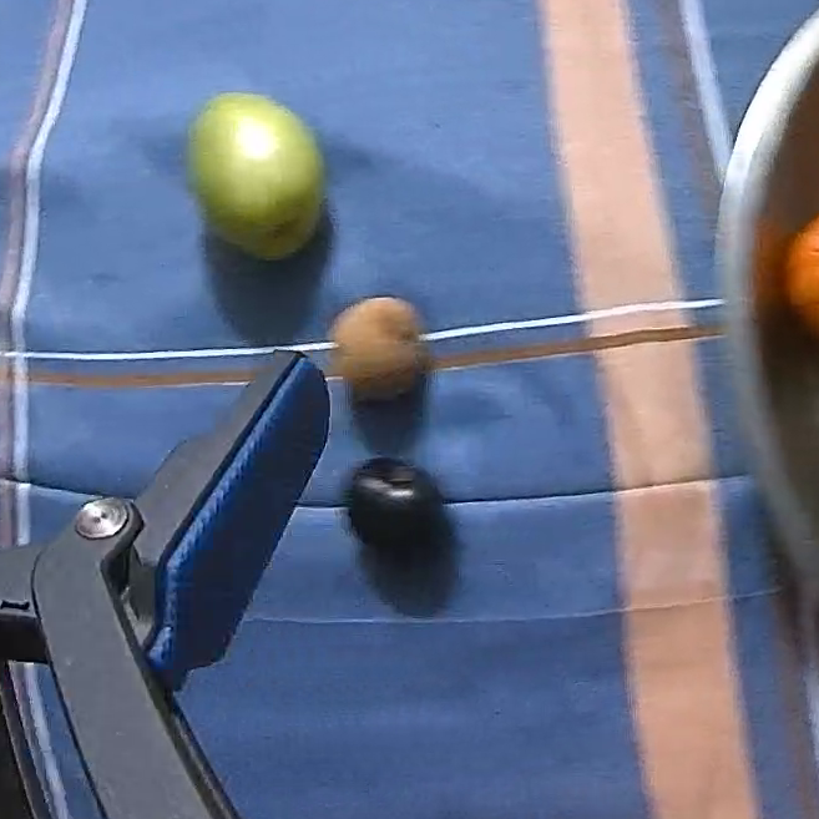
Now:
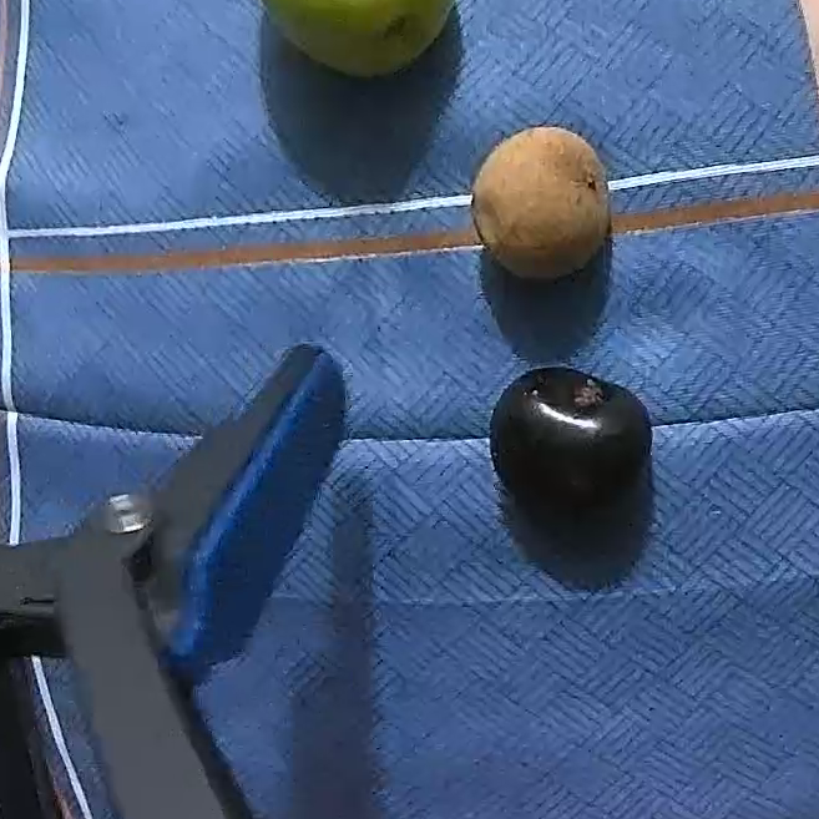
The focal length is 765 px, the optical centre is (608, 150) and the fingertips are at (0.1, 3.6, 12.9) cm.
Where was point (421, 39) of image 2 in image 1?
[302, 236]
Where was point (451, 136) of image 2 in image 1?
[326, 300]
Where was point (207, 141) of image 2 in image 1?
[164, 296]
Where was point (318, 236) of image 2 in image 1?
[239, 366]
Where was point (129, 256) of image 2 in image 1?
[110, 375]
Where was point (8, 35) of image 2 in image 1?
[19, 206]
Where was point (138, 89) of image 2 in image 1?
[115, 255]
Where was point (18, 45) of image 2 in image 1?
[27, 215]
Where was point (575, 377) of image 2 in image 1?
[398, 464]
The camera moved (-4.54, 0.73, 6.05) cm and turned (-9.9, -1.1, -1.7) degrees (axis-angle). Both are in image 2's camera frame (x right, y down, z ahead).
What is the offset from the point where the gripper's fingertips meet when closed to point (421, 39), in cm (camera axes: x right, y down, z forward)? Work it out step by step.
Same point in image 1: (302, 236)
Lens distortion: too large to triangulate
Depth by eye ≈ 13.7 cm
Right of the camera = (x - centre x) * depth / focal length = (421 - 608) * 13.7 / 765 = -3.3 cm
Down from the camera = (y - centre y) * depth / focal length = (39 - 150) * 13.7 / 765 = -2.0 cm
Offset = (right, down, depth) - fingertips = (-3.3, -2.0, 13.7) - (0.1, 3.6, 12.9) = (-3.4, -5.6, 0.8) cm
Would closing now pinch that exact spot? no
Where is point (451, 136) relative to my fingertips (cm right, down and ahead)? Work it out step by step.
Same point in image 1: (326, 300)
Lens distortion: too large to triangulate
Depth by eye ≈ 14.6 cm
Right of the camera = (x - centre x) * depth / focal length = (451 - 608) * 14.6 / 765 = -3.0 cm
Down from the camera = (y - centre y) * depth / focal length = (136 - 150) * 14.6 / 765 = -0.3 cm
Offset = (right, down, depth) - fingertips = (-3.0, -0.3, 14.6) - (0.1, 3.6, 12.9) = (-3.1, -3.9, 1.7) cm
Would closing now pinch that exact spot? no
